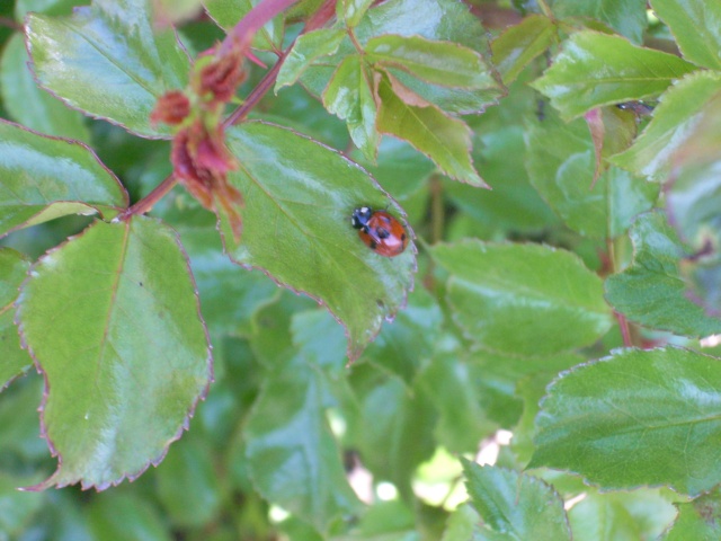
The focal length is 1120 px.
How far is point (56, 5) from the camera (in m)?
0.178
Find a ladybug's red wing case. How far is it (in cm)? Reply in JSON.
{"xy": [380, 231], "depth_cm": 13.3}
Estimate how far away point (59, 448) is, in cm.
12.7
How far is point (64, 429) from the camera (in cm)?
12.8
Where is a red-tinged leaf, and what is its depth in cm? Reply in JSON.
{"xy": [114, 349], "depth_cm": 13.0}
